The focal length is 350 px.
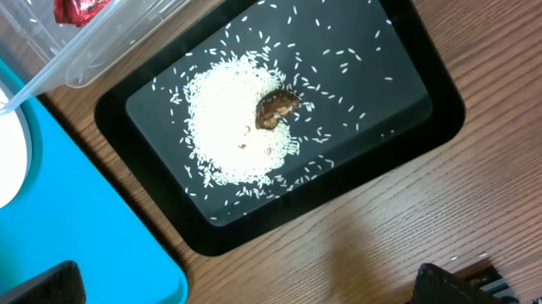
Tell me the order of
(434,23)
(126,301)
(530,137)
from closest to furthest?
(434,23), (530,137), (126,301)

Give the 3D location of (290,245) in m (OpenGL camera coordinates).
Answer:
(0.020, -0.100, -0.371)

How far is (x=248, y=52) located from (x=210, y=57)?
1.40 inches

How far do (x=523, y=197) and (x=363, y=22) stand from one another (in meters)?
0.220

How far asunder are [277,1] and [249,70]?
62 millimetres

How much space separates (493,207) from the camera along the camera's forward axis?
0.340 meters

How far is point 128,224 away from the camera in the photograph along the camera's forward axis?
380mm

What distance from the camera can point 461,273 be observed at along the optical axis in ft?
1.202

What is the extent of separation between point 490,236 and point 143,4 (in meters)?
0.381

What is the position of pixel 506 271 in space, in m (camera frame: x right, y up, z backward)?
(0.235, -0.120, -0.361)

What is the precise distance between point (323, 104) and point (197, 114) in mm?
118

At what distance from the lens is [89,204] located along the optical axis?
375 millimetres

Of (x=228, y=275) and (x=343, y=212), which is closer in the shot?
(x=343, y=212)

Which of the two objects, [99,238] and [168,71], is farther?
[99,238]

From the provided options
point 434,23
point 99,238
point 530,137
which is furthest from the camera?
point 99,238

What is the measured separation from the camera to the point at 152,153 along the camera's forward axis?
1.135 feet

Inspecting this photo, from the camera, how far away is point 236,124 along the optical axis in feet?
1.077

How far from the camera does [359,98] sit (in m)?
0.313

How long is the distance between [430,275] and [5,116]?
1.346ft

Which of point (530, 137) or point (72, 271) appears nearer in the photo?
point (72, 271)

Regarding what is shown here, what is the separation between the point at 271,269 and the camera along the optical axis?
0.384 metres

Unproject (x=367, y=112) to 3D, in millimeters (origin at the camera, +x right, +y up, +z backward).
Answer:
(86, 36, -317)

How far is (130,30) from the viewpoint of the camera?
29.6cm
